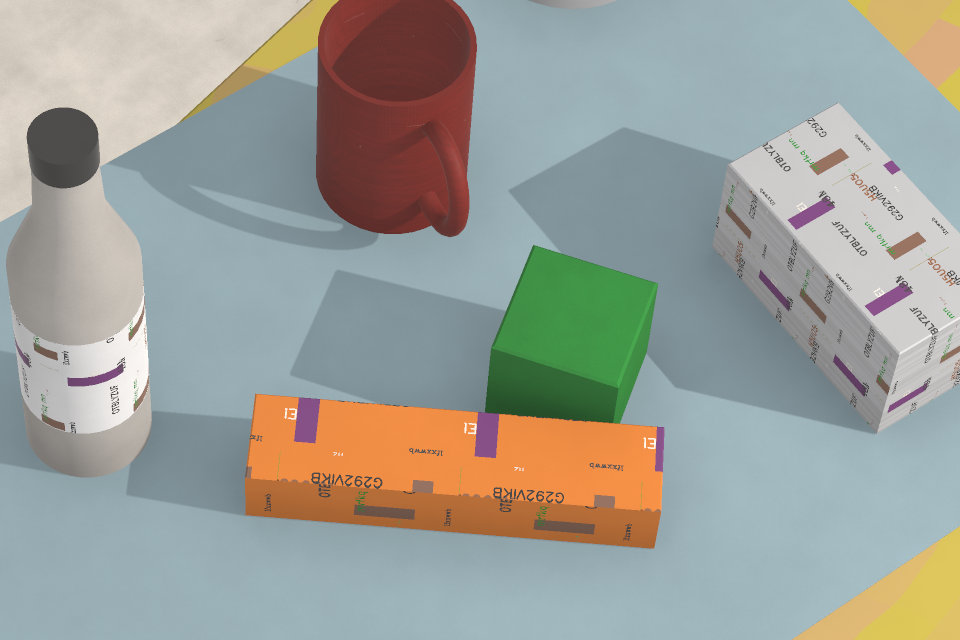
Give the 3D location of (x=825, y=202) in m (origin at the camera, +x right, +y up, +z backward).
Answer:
(0.166, 0.056, -1.603)

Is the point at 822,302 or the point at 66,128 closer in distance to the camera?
the point at 66,128

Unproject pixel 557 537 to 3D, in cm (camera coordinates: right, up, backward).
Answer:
(3.6, -10.2, -157.2)

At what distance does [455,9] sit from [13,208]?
87.4 centimetres

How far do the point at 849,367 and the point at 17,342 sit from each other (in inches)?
15.67

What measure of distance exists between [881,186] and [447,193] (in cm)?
21.5

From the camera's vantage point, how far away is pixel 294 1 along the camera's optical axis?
8.334ft

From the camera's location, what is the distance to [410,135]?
1.600m

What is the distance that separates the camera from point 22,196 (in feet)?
7.967

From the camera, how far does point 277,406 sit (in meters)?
1.567

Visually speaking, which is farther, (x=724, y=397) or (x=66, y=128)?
(x=724, y=397)

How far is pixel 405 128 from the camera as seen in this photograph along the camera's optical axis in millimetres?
1595

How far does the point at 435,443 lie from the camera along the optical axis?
1.560m

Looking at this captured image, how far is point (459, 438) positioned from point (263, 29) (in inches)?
39.84

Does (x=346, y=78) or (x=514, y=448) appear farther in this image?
(x=346, y=78)

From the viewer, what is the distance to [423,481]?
5.080ft

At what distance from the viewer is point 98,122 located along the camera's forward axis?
8.099 feet
